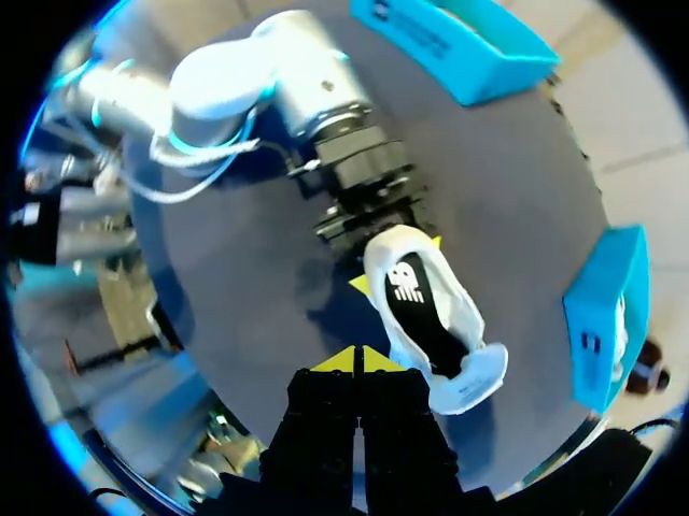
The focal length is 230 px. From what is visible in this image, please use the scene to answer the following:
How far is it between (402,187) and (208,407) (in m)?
0.815

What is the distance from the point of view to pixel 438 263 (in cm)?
21.7

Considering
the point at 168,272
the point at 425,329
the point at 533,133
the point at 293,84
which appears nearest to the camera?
the point at 293,84

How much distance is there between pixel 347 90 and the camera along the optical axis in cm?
17.6

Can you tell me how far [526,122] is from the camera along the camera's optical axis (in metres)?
0.305

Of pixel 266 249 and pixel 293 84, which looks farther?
pixel 266 249

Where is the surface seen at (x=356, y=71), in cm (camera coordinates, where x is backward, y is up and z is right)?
(-28.9, 33.8, -0.6)

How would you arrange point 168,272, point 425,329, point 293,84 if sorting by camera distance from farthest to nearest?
point 168,272 → point 425,329 → point 293,84

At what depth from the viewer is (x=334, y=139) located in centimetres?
18.2

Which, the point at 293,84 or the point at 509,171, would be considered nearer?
the point at 293,84

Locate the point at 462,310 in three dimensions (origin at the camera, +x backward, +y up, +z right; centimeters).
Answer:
(-22.4, -4.9, 11.0)

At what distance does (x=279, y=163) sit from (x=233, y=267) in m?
0.163

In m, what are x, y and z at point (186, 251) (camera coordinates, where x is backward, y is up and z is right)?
(-0.287, 0.022, -0.278)

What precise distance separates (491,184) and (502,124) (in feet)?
0.482

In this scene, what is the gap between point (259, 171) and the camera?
0.948 ft

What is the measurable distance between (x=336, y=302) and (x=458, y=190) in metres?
0.238

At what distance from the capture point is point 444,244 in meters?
0.303

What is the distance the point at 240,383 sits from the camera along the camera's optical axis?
0.296 meters

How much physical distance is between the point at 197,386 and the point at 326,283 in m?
0.601

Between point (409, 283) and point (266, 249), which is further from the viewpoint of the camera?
point (266, 249)

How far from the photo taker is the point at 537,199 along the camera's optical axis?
0.309 meters

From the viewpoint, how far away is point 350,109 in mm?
187

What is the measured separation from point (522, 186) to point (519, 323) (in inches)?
9.42
